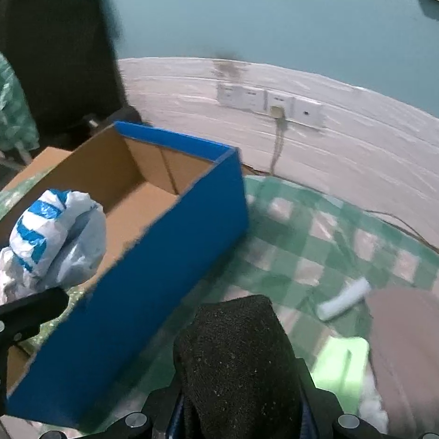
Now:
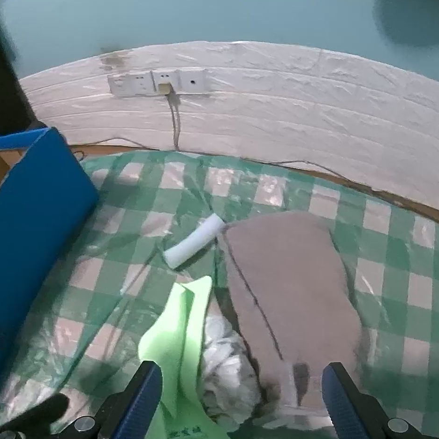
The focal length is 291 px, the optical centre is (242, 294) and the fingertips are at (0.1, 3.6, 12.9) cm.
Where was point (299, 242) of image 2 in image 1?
[427, 321]
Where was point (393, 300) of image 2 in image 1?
out of view
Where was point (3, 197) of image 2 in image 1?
[180, 210]
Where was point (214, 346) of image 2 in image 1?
[368, 401]
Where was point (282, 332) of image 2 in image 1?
[413, 398]
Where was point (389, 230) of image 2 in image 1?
out of view
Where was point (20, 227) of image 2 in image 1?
[184, 244]
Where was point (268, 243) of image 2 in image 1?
[404, 316]
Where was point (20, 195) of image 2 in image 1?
[194, 212]
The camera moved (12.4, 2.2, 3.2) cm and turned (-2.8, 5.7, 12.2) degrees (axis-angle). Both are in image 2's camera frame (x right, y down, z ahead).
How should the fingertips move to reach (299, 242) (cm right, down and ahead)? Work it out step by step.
Match in image 1: (427, 321)
Lens distortion: too large to triangulate
Depth by eye ≈ 26.0 cm
Right of the camera ≈ 5.2 cm
Down from the camera ≈ -4.8 cm
From the fingertips = (right, down, depth) - fingertips = (5.2, -4.8, 26.0) - (0.1, 3.6, 12.9) = (5.1, -8.4, 13.1) cm
Is that point where the fingertips would close? no
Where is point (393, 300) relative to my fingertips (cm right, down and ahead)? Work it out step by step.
Match in image 1: out of view, so can't triangulate
Depth by eye ≈ 25.9 cm
Right of the camera ≈ 15.0 cm
Down from the camera ≈ 0.5 cm
From the fingertips = (right, down, depth) - fingertips = (15.0, 0.5, 25.9) - (0.1, 3.6, 12.9) = (14.9, -3.1, 13.0) cm
Is that point where the fingertips would close? no
